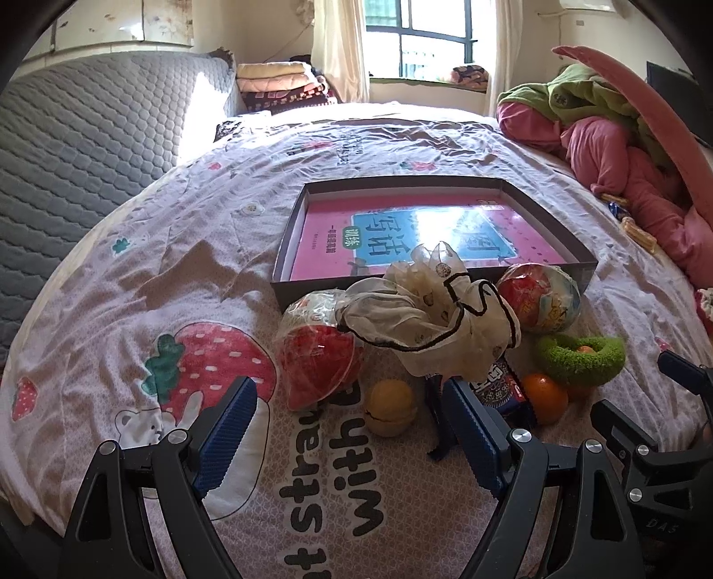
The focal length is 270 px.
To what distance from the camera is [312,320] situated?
148mm

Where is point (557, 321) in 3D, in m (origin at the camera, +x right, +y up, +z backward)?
(0.143, -0.011, -0.154)

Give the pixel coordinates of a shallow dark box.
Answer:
(593,266)

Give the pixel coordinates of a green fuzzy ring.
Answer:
[579,354]

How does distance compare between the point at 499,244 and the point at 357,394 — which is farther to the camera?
the point at 499,244

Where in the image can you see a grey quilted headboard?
(89, 134)

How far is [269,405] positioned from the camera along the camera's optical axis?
15.8cm

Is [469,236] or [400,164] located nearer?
[469,236]

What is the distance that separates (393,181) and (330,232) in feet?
0.449

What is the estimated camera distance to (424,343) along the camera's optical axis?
120 millimetres

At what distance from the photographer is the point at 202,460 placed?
6.1cm

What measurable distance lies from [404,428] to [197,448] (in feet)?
0.359

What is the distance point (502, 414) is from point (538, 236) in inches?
9.81

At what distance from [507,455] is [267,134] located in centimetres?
97.3

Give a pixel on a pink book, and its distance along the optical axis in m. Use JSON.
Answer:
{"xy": [401, 241], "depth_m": 0.277}

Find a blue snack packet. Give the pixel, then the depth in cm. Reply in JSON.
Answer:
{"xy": [501, 390], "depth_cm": 13.5}

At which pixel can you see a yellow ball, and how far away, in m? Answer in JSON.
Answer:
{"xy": [391, 406], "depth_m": 0.137}

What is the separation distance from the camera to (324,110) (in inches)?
45.02

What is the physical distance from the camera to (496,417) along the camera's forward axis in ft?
0.253

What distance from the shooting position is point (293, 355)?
0.468 ft

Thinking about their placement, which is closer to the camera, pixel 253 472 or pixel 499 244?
pixel 253 472

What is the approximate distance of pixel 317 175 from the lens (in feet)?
1.463

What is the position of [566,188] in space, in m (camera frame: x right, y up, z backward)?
(0.439, 0.240, -0.398)
